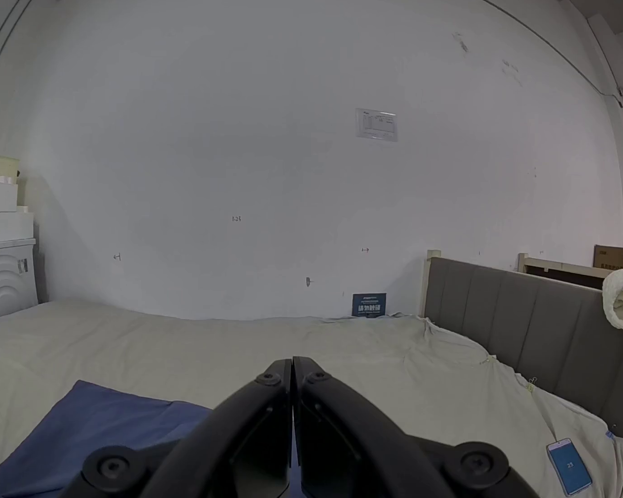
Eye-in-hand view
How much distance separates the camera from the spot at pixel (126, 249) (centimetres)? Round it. About 105 cm
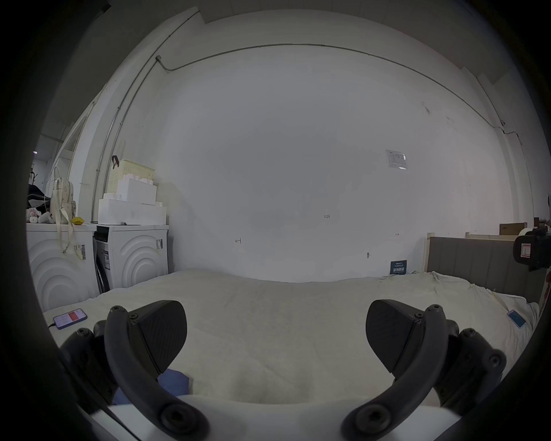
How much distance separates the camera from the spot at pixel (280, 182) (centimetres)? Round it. About 116 cm
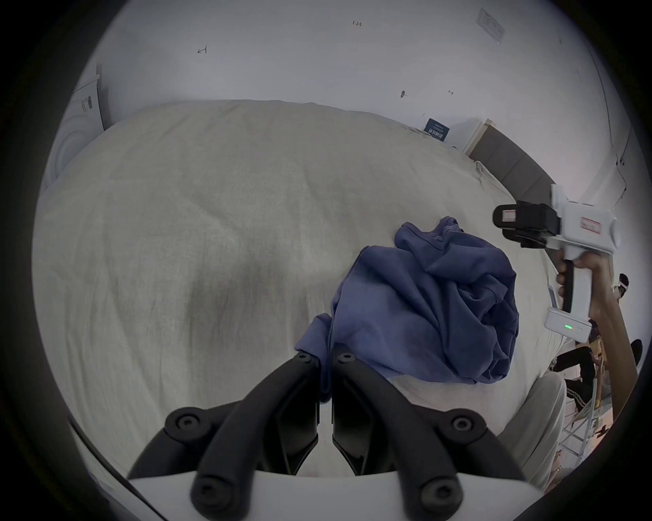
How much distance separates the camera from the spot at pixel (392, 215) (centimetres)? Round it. About 30 cm
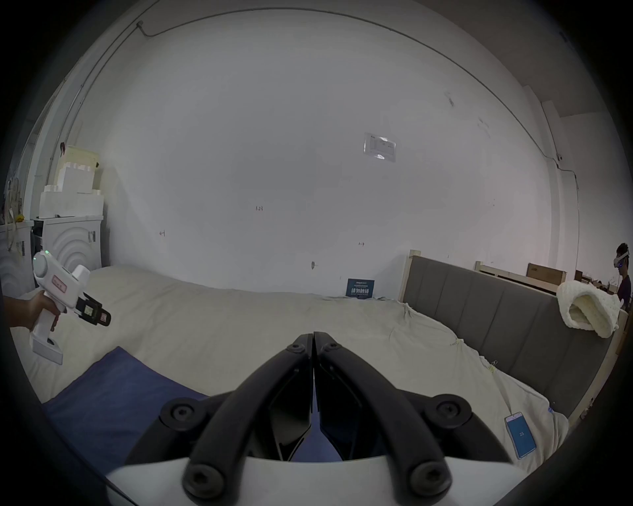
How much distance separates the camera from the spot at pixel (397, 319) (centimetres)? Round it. About 78 cm
